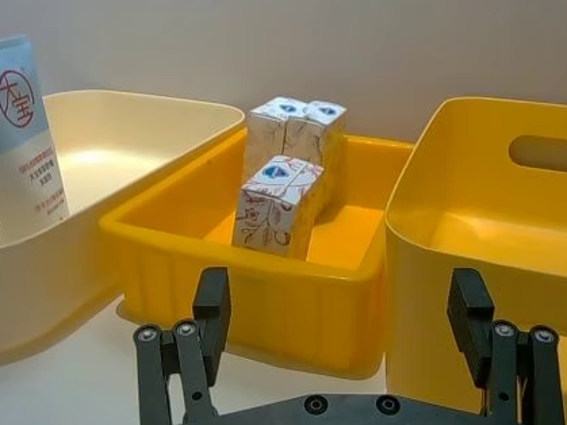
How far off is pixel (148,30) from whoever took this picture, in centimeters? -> About 57.6cm
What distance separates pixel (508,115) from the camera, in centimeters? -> About 45.3cm
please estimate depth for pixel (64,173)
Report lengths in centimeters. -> About 59.5cm
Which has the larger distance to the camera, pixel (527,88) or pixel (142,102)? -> Pixel (142,102)
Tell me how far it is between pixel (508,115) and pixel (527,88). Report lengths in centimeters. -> About 2.9cm
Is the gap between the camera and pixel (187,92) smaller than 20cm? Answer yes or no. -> No
